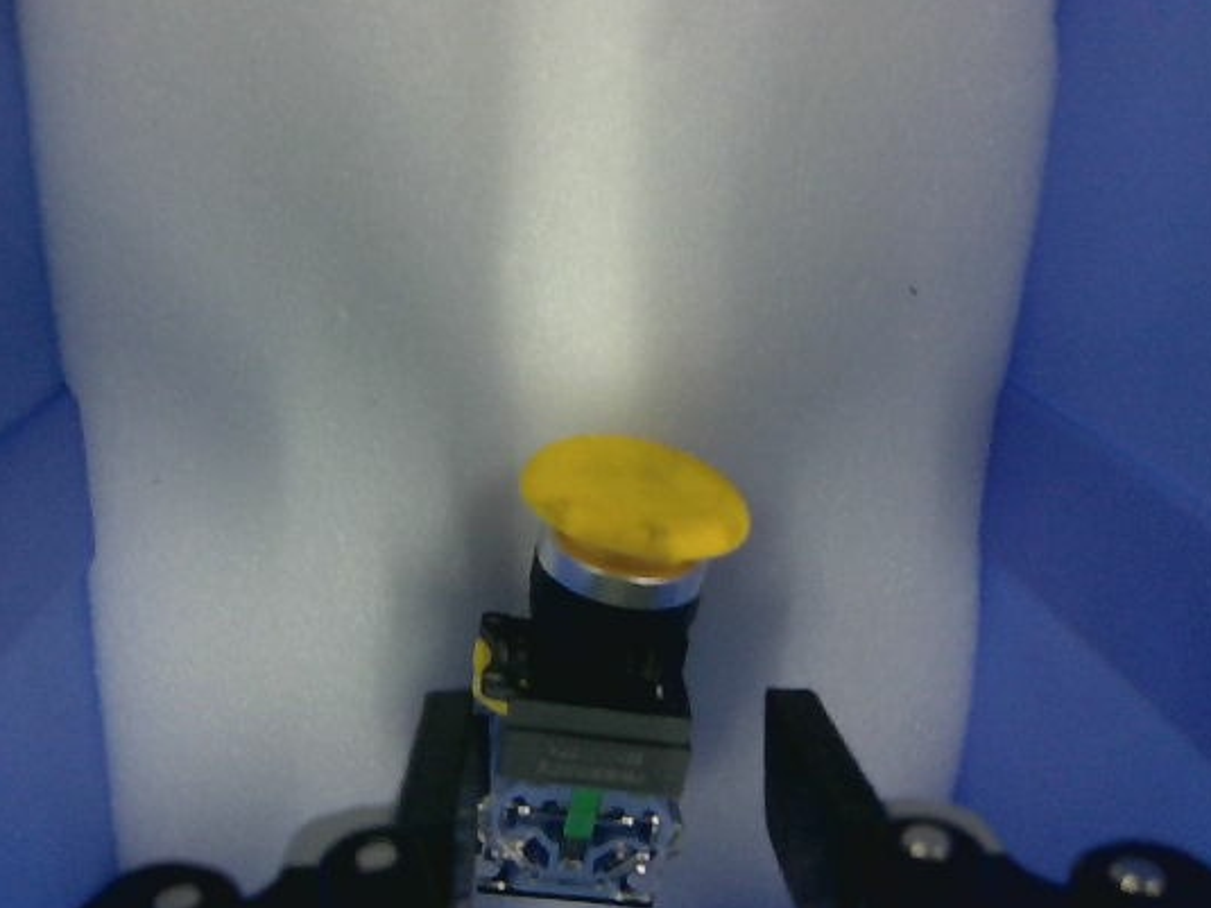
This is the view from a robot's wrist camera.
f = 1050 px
Operator: Looking at the gripper camera image, is the yellow button narrower than 2 centimetres?
(A) No (B) Yes
Robot: A
Operator: On screen, relative to the foam, is the yellow button up or down?
(A) down (B) up
Robot: A
